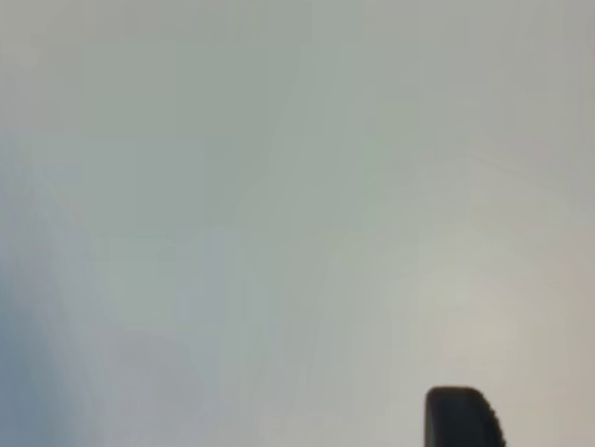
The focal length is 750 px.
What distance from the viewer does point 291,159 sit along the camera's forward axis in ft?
0.705

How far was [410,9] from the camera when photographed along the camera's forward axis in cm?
20.2

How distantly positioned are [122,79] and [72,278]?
62 mm

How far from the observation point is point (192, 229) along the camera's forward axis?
0.221 meters

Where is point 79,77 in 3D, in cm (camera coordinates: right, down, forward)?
(-6.0, -4.0, 20.2)

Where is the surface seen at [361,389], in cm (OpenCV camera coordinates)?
(2.0, 5.2, 24.1)

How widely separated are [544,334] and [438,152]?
0.070m

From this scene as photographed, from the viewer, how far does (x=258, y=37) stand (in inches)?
7.93

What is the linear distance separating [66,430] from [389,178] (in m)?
0.128

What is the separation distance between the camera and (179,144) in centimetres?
21.0

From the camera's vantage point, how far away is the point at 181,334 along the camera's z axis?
23.3 cm

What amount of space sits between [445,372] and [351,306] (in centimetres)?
3.9

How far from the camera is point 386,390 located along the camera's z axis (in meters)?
0.242

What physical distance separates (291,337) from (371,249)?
0.037 metres

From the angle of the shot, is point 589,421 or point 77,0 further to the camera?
point 589,421

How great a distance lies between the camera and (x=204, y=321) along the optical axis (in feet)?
0.760

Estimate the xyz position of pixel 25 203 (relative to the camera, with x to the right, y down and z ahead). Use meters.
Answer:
(-0.078, -0.006, 0.214)

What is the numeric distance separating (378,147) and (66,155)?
89 mm

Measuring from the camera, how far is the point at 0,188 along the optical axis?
212 mm
